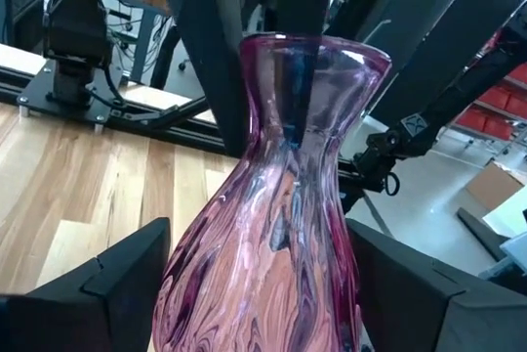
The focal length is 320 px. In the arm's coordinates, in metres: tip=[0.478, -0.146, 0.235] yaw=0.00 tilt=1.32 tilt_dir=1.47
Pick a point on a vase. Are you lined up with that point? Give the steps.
Vase: at (258, 293)
Where the gripper would land if it went straight down: (259, 234)
Offset right in the picture ≈ -0.006 m
Offset up in the picture ≈ -0.030 m
Picture right, in the arm's axes = (cos(yaw), sin(yaw)) = (cos(0.00), sin(0.00)) = (1.000, 0.000)
Picture up, in the arm's axes = (-sin(yaw), cos(yaw)) = (0.000, 1.000)
Move = offset right × picture right + offset up × picture up = -0.006 × (1.000, 0.000) + (-0.030) × (0.000, 1.000) = (-0.006, -0.030) m
Target = tip + move = (0.478, -0.146) + (-0.006, -0.030) = (0.472, -0.176) m
Length of the move = √((-0.006)² + (-0.030)²) = 0.031 m
Lined up (within 0.02 m)? 0.031 ≥ 0.02, so no
